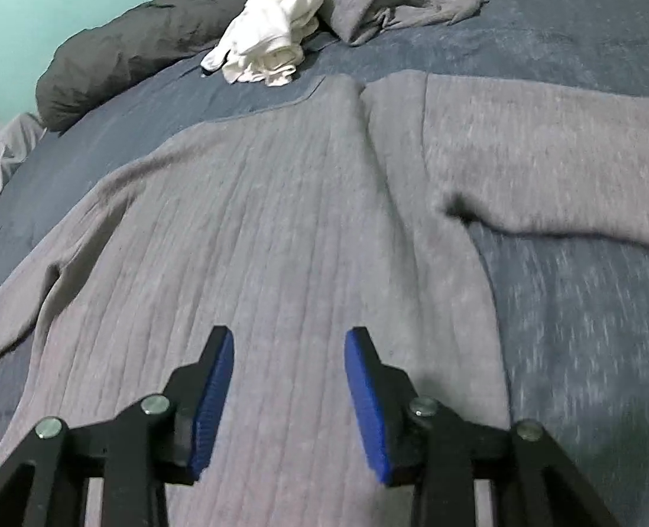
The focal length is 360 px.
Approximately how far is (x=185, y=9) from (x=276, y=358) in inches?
33.30

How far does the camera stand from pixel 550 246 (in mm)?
195

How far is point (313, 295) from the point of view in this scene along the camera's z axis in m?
0.23

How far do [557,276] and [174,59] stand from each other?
2.883ft

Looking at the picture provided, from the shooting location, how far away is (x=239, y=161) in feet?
1.21

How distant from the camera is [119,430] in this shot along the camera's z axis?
66 mm

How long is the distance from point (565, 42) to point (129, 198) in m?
0.57

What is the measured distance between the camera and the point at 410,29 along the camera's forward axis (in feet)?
1.42

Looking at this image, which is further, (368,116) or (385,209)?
(368,116)

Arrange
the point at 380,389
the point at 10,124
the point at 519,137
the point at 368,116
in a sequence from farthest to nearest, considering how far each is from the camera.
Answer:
the point at 10,124, the point at 368,116, the point at 519,137, the point at 380,389

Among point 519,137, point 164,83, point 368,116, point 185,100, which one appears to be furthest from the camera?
point 164,83

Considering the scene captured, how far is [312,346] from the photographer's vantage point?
21.4 cm

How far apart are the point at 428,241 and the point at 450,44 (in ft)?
1.09

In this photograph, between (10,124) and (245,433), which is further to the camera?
(10,124)

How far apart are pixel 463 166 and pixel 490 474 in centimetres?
20.6

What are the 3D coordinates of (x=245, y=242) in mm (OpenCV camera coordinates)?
(-65, -17, 292)

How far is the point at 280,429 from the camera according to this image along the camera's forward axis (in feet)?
0.62

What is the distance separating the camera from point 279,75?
473 millimetres

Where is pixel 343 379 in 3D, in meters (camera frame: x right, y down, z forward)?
(0.011, 0.065, 0.196)

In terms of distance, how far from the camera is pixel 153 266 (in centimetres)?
30.7

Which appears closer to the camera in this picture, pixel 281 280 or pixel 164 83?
pixel 281 280

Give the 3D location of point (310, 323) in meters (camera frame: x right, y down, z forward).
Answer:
(-0.008, 0.037, 0.222)

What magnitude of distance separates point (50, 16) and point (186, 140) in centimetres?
107.5
